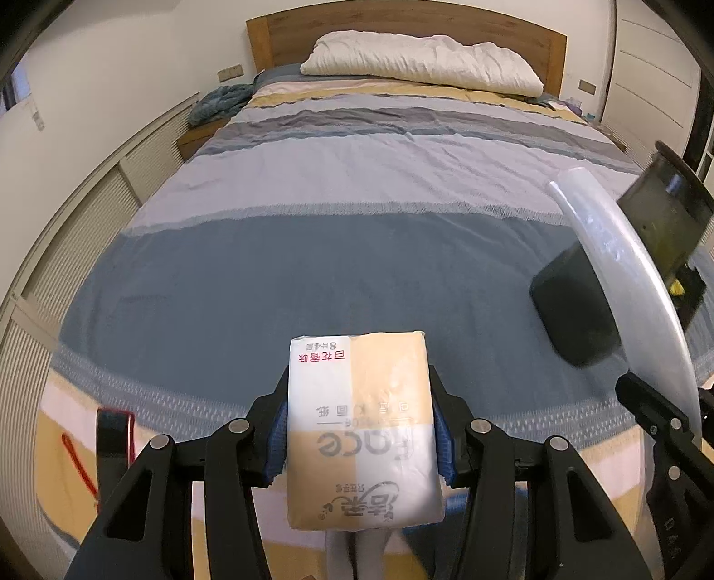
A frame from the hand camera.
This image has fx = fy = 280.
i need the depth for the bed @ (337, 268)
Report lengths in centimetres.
approximately 32.7 centimeters
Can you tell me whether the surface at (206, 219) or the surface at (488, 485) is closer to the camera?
the surface at (488, 485)
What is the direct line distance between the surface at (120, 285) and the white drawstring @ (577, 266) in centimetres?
not found
